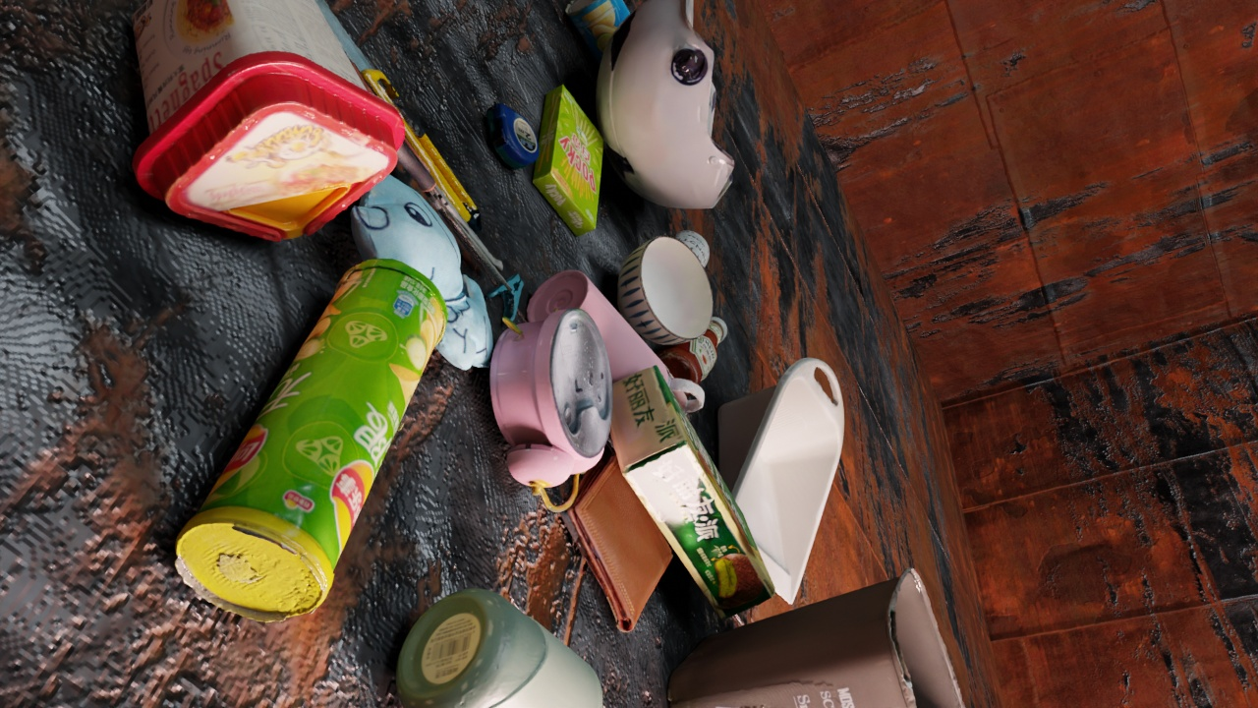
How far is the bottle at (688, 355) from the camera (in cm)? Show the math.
Edge pixels: (664, 364), (727, 326)
True span across the view ≈ 8.6 cm
Span in the image = √((727 − 664)² + (364 − 326)²) = 74 px
Focal length ≈ 900 px
Depth = focal length × true span / span in the image = 900 × 8.6 / 74 = 104.6 cm
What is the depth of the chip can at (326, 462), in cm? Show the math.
Edge pixels: (432, 282), (226, 609)
True span across the view ≈ 21.1 cm
Span in the image = √((432 − 226)² + (609 − 282)²) = 386 px
Depth = focal length × true span / span in the image = 900 × 21.1 / 386 = 49.2 cm
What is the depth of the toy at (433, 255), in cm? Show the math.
Edge pixels: (362, 197), (491, 355)
True span across the view ≈ 14.4 cm
Span in the image = √((491 − 362)² + (355 − 197)²) = 204 px
Depth = focal length × true span / span in the image = 900 × 14.4 / 204 = 63.5 cm
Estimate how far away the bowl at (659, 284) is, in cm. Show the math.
Edge pixels: (665, 236), (665, 346)
True span across the view ≈ 11.8 cm
Span in the image = 346 − 236 = 110 px
Depth = focal length × true span / span in the image = 900 × 11.8 / 110 = 96.5 cm
